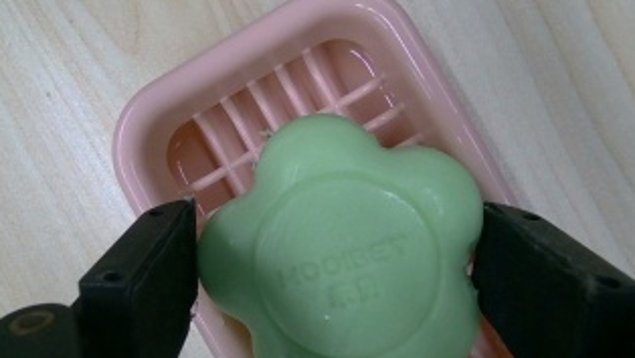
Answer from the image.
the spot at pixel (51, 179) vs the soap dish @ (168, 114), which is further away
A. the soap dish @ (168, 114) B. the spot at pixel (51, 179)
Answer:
B.
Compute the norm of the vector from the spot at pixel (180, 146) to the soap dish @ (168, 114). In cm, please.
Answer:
1.5 cm
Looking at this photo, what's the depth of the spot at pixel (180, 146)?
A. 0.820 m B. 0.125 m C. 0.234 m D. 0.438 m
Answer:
B.
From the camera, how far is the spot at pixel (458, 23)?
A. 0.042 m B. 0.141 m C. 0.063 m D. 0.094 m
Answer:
B.
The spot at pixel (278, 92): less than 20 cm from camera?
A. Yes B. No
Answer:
A.
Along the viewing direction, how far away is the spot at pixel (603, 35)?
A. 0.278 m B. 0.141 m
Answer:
B.
